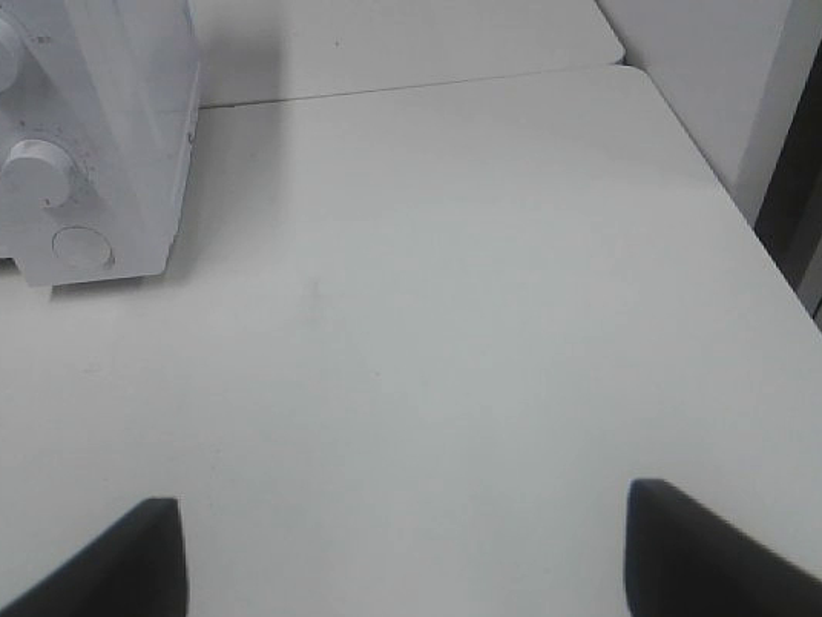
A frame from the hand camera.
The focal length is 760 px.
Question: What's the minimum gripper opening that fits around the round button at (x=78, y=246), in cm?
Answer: 3.5cm

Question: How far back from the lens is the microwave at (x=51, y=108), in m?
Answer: 0.428m

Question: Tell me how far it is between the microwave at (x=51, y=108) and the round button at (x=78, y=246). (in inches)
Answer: 3.9in

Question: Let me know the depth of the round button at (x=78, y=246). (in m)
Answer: 0.498m

